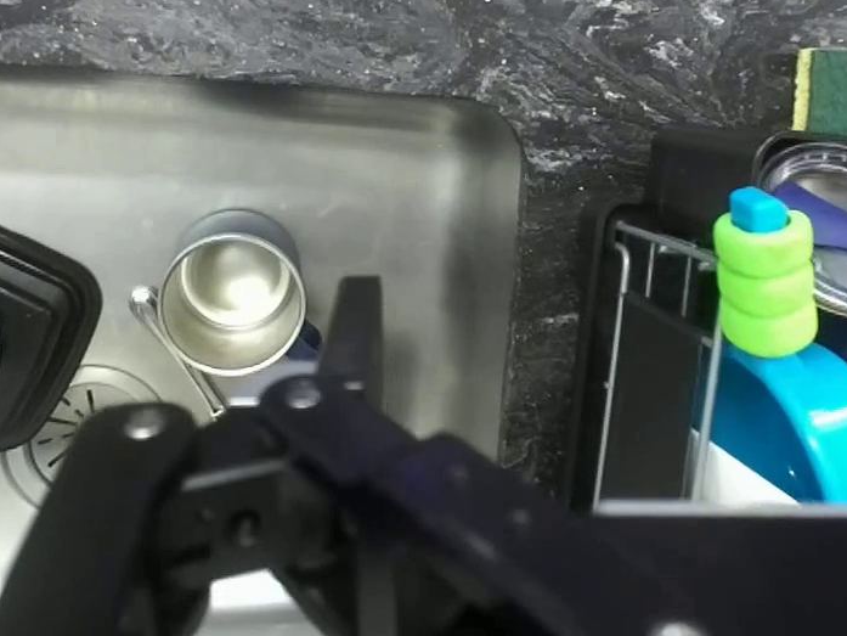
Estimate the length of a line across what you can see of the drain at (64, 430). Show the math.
Real span ≈ 11.0 cm
Edges: (9, 479), (129, 375)
Span in the image = √((129 − 9)² + (479 − 375)²) = 159 px
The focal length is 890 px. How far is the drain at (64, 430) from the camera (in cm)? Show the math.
Depth = focal length × real span / span in the image = 890 × 11.0 / 159 = 61.6 cm
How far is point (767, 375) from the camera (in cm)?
36.5
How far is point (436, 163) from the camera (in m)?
0.660
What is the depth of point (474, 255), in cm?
63.7
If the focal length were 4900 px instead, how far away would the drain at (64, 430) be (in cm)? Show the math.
Depth = focal length × real span / span in the image = 4900 × 11.0 / 159 = 339.0 cm
